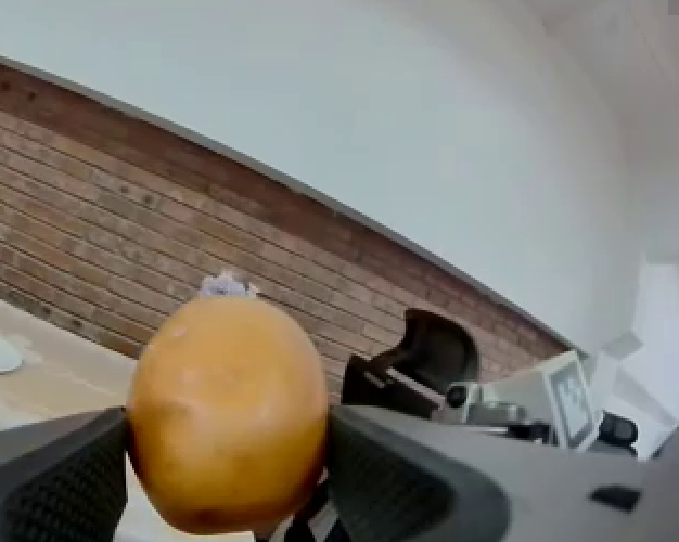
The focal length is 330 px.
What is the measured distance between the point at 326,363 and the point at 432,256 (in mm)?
555

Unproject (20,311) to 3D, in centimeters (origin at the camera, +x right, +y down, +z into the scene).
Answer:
(-83.8, 12.9, 60.7)

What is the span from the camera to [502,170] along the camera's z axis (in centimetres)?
141.3

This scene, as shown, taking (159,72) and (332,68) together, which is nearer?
(159,72)

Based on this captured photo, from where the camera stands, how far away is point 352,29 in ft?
3.450

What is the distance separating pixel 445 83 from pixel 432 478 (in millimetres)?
1494

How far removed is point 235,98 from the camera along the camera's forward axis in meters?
0.871

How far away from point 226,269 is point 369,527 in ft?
3.352

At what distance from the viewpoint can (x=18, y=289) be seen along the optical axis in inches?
27.55

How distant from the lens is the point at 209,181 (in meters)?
0.977

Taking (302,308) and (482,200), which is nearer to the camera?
(302,308)

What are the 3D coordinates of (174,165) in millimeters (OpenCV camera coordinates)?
(-512, -342, 920)

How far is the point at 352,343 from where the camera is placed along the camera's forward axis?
4.146ft

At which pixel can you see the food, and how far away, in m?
[231, 413], 0.076 m

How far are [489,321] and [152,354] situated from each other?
173.0cm

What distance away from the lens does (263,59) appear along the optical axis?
90.5cm

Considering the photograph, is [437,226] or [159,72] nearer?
[159,72]

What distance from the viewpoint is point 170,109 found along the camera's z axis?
2.564 feet
